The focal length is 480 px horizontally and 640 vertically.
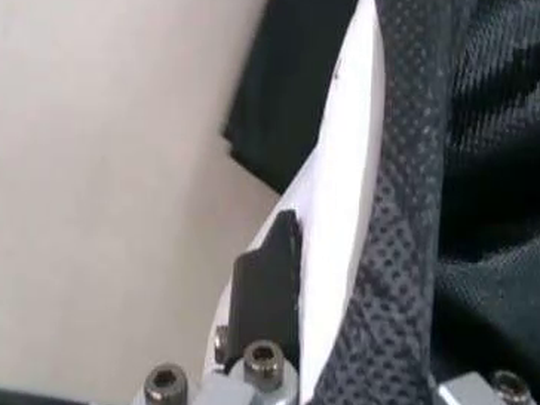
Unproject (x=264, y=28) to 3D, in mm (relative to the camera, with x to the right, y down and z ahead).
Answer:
(-4, -87, 328)

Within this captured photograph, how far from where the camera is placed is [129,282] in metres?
0.457

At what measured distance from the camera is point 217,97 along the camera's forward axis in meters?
0.386

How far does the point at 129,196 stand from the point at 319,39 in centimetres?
20.2

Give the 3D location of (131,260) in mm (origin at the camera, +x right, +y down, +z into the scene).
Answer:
(-130, 41, 447)

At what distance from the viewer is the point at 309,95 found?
1.048ft

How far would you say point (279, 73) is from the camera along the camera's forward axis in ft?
1.051

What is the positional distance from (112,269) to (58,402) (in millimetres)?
160

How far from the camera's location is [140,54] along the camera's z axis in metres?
0.361

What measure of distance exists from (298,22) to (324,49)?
2.0 centimetres

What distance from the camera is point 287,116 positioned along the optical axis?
327 millimetres

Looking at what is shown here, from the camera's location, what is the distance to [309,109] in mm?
323

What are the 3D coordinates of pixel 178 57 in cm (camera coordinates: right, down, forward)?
(-6.9, -8.2, 36.8)

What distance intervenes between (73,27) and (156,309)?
0.728ft

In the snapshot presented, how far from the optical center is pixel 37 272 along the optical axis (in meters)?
0.434

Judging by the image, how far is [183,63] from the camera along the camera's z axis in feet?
1.213

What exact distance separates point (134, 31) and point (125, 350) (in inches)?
10.27

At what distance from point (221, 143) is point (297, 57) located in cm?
11.4
